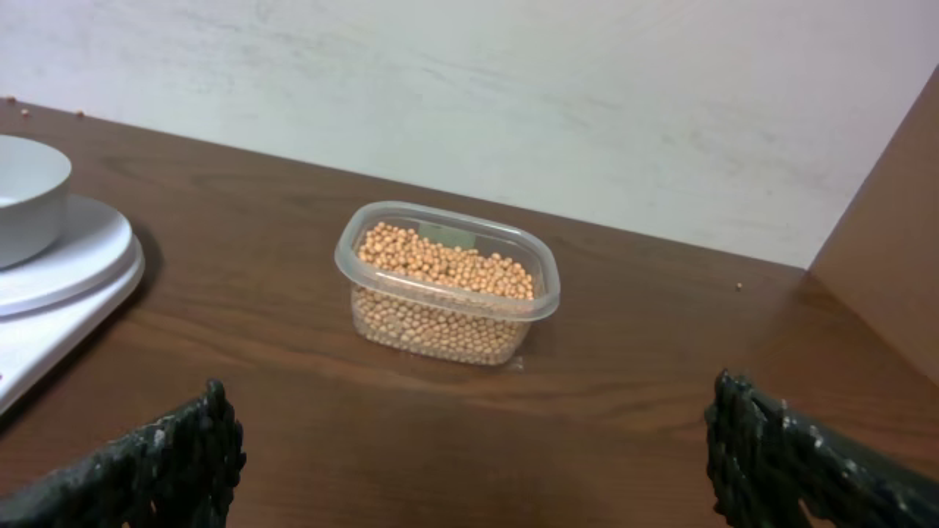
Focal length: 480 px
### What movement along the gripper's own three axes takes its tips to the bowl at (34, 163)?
27.5 cm left, then 0.3 cm up, then 22.4 cm forward

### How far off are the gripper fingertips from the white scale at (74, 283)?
29.7 cm

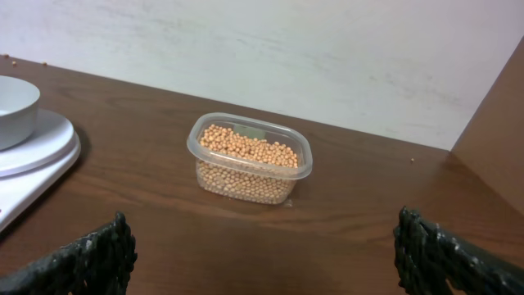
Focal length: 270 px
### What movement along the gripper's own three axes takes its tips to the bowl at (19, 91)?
27.8 cm left, then 0.3 cm up, then 22.8 cm forward

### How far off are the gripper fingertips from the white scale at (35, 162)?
29.7 cm

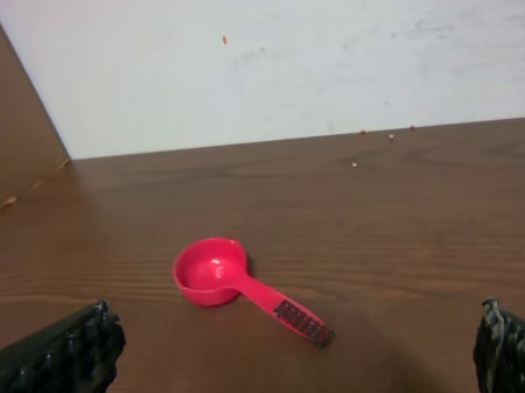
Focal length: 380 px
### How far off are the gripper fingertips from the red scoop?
27.5 cm

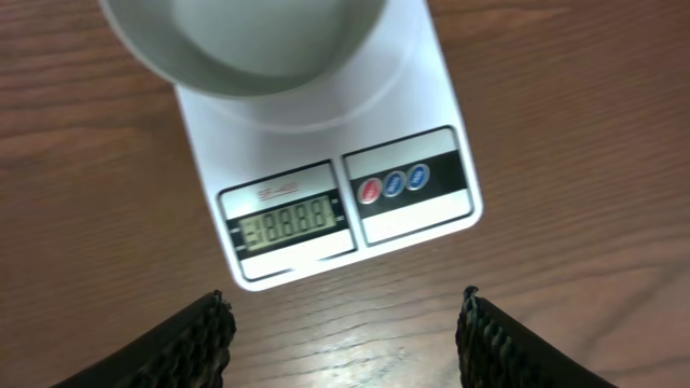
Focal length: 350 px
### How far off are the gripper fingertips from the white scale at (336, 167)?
11.4 cm

